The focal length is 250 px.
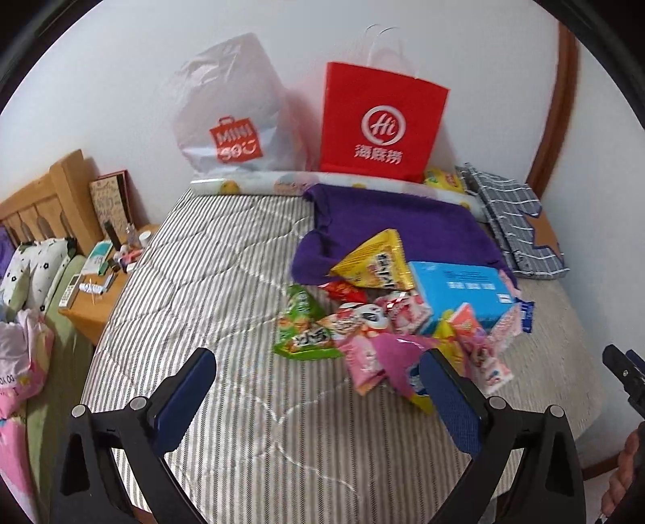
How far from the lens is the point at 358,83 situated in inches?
13.18

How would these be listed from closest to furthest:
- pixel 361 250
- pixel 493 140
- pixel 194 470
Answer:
pixel 194 470 → pixel 361 250 → pixel 493 140

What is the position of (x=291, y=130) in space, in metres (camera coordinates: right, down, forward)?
(-0.051, -0.284, 0.407)

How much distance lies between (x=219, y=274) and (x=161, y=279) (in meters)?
0.091

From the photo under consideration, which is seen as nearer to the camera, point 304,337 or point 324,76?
point 304,337

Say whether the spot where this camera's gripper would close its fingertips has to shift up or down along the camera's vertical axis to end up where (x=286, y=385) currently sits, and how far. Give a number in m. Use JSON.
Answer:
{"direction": "down", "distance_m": 0.069}

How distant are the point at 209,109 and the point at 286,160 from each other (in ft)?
0.602

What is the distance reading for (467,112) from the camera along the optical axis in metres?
0.437

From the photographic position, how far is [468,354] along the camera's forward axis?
217 mm

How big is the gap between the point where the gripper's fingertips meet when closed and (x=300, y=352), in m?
0.119

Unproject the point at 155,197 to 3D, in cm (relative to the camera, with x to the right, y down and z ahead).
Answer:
(-49.4, -25.2, 60.6)

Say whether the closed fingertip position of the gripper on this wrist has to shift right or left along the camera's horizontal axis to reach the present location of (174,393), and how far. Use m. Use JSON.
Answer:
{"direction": "left", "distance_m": 0.050}

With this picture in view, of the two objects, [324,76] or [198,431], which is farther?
[324,76]

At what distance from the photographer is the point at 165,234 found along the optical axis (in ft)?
1.191

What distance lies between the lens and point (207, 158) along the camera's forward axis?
40.9 cm

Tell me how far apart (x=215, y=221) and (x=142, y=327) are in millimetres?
221

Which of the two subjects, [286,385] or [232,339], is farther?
[232,339]

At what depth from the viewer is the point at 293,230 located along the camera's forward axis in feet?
1.289

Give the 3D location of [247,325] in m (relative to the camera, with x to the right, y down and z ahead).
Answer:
(-0.081, 0.051, 0.271)

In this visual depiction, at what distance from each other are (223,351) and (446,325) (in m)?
0.230

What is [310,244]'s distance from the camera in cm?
30.9

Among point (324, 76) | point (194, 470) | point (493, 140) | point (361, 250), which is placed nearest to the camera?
point (194, 470)

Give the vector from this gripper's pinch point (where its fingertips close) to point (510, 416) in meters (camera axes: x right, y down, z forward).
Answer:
(0.063, 0.010, -0.077)

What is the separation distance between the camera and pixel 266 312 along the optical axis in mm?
285

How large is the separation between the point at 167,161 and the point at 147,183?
0.110 meters

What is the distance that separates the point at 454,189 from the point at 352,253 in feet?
1.422

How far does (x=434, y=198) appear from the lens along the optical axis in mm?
452
